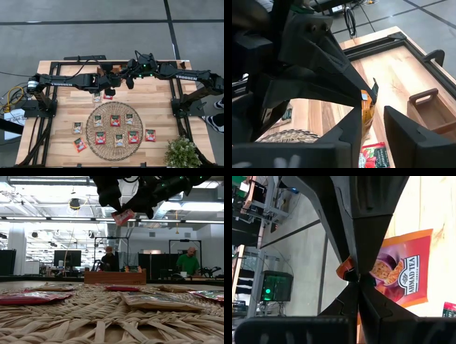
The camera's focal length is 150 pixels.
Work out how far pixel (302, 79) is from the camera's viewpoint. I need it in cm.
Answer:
11.6 centimeters
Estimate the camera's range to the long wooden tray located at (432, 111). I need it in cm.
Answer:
35.3 centimeters
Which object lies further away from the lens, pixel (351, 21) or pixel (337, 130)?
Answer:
Pixel (351, 21)
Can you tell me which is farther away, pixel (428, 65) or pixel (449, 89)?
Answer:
Pixel (428, 65)
